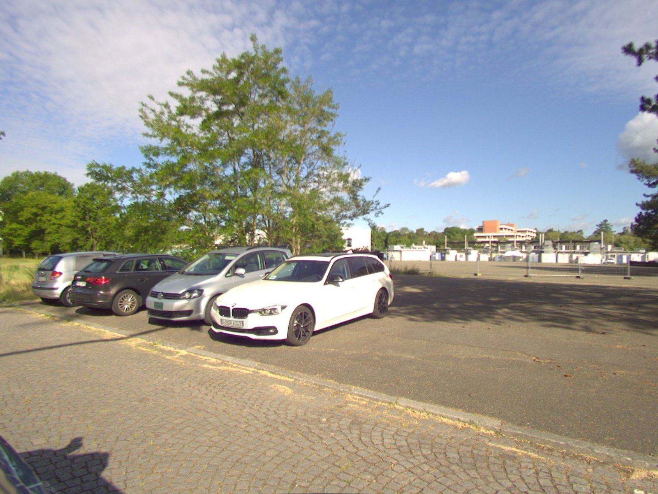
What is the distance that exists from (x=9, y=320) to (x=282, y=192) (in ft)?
41.8

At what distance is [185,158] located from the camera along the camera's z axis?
14806 millimetres

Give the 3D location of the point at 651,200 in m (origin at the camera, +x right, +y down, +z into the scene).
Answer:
(30.19, -4.24, 38.62)

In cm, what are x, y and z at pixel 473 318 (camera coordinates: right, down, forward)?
(312, 148, 885)

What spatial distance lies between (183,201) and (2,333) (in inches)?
407

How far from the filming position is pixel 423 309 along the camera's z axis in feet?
32.9

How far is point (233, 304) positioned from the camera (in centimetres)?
665

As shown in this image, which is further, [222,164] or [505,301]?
[222,164]

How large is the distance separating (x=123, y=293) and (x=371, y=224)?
40.7 feet

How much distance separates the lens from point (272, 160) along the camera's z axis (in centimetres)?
2044

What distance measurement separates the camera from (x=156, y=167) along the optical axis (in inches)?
726

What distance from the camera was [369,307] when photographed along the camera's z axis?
8.58m

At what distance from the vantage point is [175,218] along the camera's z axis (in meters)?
18.0

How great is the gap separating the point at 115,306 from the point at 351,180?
13.0 m

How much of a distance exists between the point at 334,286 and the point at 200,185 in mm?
10343

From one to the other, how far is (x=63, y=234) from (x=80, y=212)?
552 cm

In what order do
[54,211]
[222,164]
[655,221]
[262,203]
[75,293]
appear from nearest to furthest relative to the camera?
[75,293] → [262,203] → [222,164] → [655,221] → [54,211]

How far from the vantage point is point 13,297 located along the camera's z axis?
42.1ft

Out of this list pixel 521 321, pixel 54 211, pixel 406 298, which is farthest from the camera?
pixel 54 211

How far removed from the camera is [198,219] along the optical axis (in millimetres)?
16724

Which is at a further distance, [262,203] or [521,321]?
[262,203]

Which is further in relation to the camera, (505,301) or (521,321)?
(505,301)

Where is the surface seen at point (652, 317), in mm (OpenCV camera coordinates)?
(6787, 1440, 8674)
